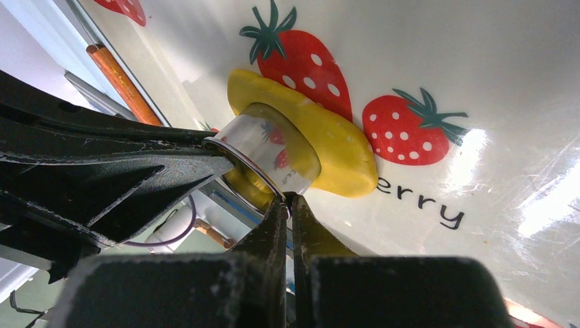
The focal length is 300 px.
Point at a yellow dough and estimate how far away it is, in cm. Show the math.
Pixel: (347, 178)
Edge pixels: (243, 70), (371, 191)
Size in pixels = sqrt((371 - 243)**2 + (191 - 70)**2) = 176 px
Actual size ~ 8.4 cm
Distance from the camera = focal length * actual size / size in pixels = 300 * 8.4 / 176 = 14.3 cm
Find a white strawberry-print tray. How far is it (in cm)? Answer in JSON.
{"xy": [448, 74], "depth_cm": 7.8}
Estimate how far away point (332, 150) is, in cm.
13.3
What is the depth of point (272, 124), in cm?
14.1
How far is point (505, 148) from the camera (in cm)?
8.2
